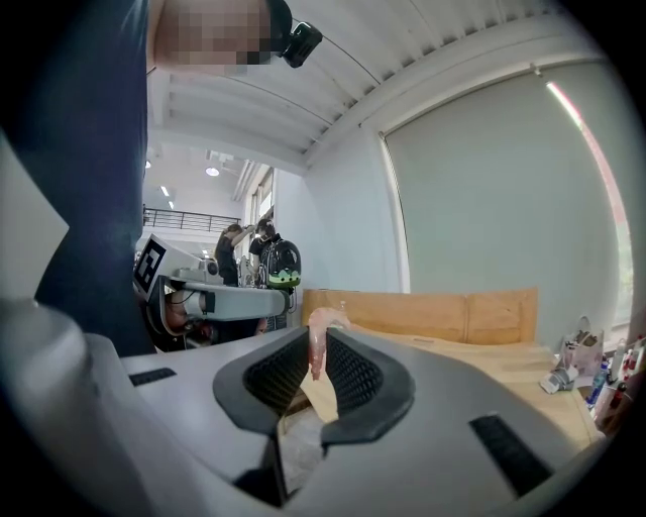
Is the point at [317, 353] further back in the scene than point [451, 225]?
no

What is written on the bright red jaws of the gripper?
The gripper's jaws are black or dark grey, not bright red, and no writing can be seen on them.

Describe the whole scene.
A gripper with dark, textured jaws holds a soft, pinkish translucent item above a wooden surface in a bright white room. A person in dark clothing stands close by on the left, with other people and equipment further back. A large window with a pale shade is on the right, with bottles and other small items near it.

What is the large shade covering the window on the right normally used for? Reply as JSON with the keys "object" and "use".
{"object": "window shade", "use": "blocking sunlight and giving privacy"}

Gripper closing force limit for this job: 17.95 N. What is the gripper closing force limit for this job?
17.95 N

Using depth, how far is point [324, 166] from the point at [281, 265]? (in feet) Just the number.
4.8

